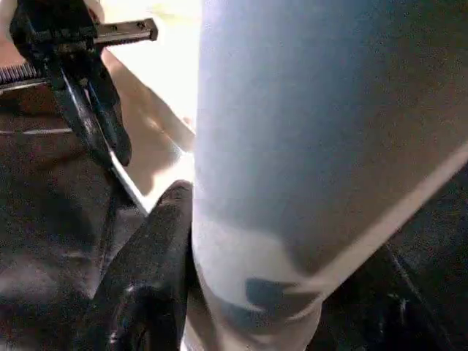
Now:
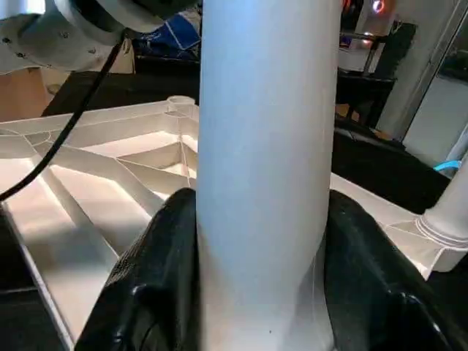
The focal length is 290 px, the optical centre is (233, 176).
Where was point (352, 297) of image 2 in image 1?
on the gripper
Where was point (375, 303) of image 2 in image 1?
on the gripper
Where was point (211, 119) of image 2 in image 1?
moved
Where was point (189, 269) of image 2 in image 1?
on the gripper
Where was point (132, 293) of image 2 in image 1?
on the gripper
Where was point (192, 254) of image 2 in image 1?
on the gripper
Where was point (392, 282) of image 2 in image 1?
on the gripper
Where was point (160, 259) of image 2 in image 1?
on the gripper
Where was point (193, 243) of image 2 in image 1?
on the gripper
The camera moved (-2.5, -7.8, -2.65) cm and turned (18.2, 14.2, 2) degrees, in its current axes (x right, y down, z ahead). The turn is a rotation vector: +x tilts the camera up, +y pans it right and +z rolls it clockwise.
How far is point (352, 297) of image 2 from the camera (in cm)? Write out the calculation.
Same point in image 1: it moves with the camera, so can't triangulate
Depth by eye ≈ 7.2 cm
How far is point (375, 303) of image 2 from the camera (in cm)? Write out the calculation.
Same point in image 1: it moves with the camera, so can't triangulate
Depth by eye ≈ 6.4 cm
